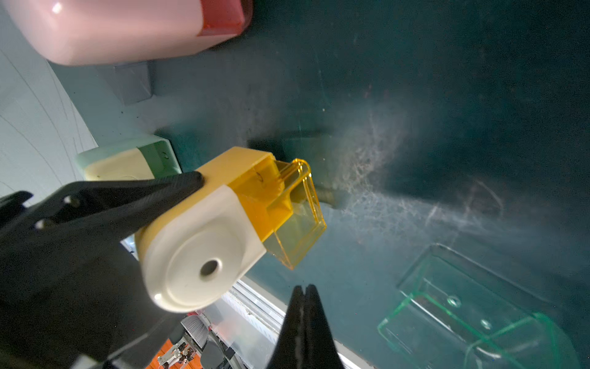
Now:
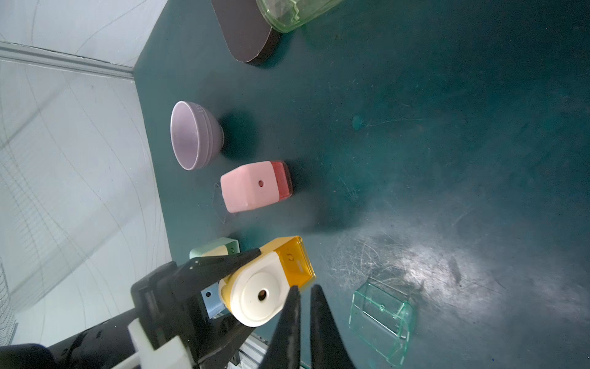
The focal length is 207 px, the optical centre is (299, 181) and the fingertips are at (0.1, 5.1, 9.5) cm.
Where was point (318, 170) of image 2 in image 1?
out of view
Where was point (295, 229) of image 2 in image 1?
[265, 123]
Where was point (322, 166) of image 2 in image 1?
out of view
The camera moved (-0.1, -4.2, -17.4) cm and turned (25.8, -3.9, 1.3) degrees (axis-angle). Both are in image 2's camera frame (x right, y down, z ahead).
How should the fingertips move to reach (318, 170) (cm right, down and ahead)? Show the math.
In image 1: out of view, so can't triangulate
Depth ≈ 27.6 cm
Right of the camera = (x - centre x) × depth / focal length = (318 - 299) × 27.6 / 207 = 2.5 cm
Down from the camera = (y - centre y) × depth / focal length = (170 - 181) × 27.6 / 207 = -1.5 cm
Offset = (right, down, depth) - fingertips = (2.5, -1.5, 27.6) - (0.1, 5.1, 9.5) = (2.4, -6.6, 18.1) cm
Between the fingers? no
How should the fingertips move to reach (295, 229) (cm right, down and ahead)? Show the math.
In image 1: (265, 123)
Lens distortion: small, but non-square pixels can throw off triangulation
Depth ≈ 31.5 cm
Right of the camera ≈ -0.5 cm
Down from the camera ≈ 6.8 cm
Offset = (right, down, depth) - fingertips = (-0.5, 6.8, 31.5) - (0.1, 5.1, 9.5) = (-0.6, 1.7, 22.0) cm
Between the fingers? no
